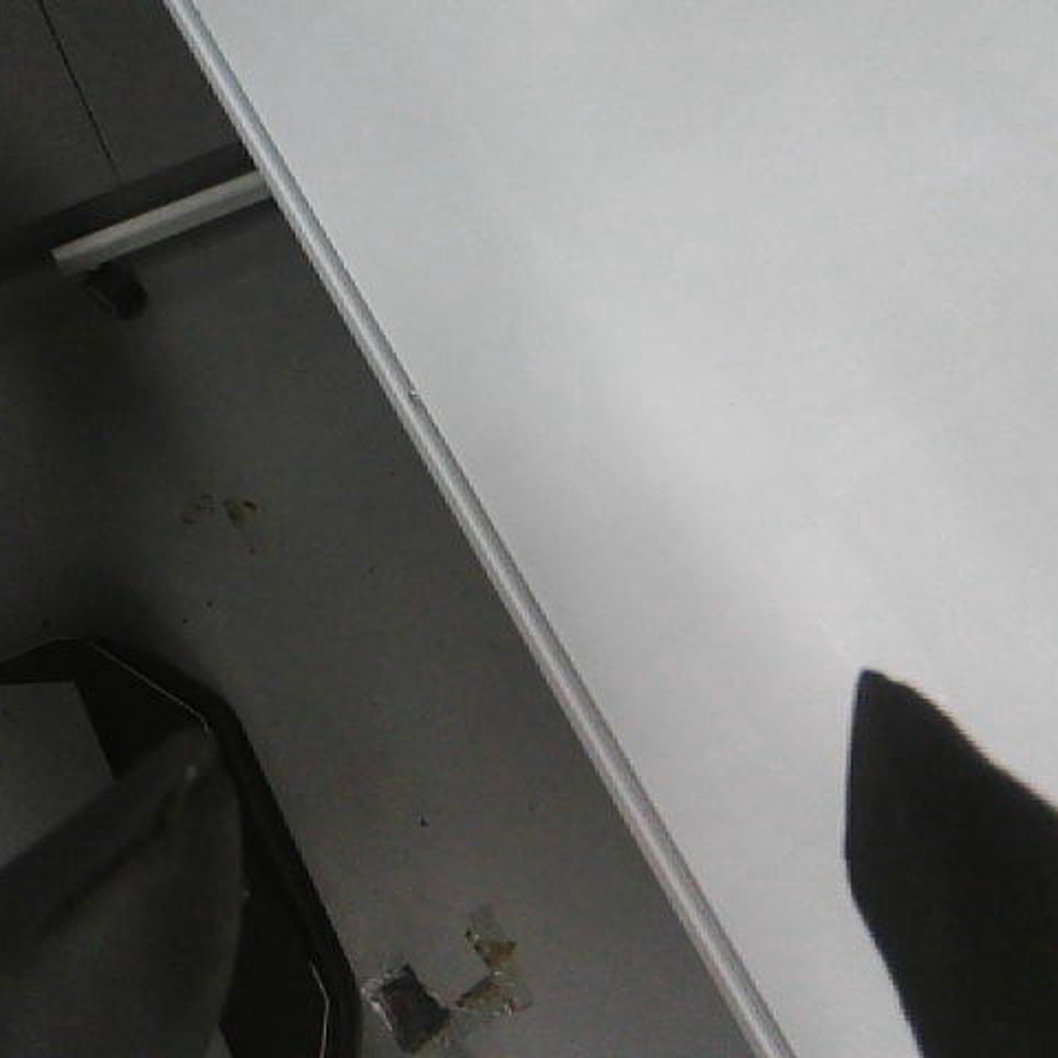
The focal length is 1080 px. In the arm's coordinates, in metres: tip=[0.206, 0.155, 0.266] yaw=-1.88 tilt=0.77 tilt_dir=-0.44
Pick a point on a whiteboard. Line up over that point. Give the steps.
Whiteboard: at (772, 340)
Where the gripper would land: (425, 952)
Offset right in the picture: about 0.099 m
Offset up in the picture: about 0.171 m
Picture right, in the arm's axes = (cos(yaw), sin(yaw)) = (cos(-1.88), sin(-1.88)) = (-0.304, -0.953)
Picture up, in the arm's axes = (-sin(yaw), cos(yaw)) = (0.953, -0.304)
Move = offset right * picture right + offset up * picture up = 0.099 * (-0.304, -0.953) + 0.171 * (0.953, -0.304) = (0.133, -0.146) m
Target = tip + move = (0.206, 0.155) + (0.133, -0.146) = (0.339, 0.009) m
Length of the move = sqrt(0.133^2 + (-0.146)^2) = 0.197 m
Already lined up (within 0.02 m)? 0.197 >= 0.02, so no
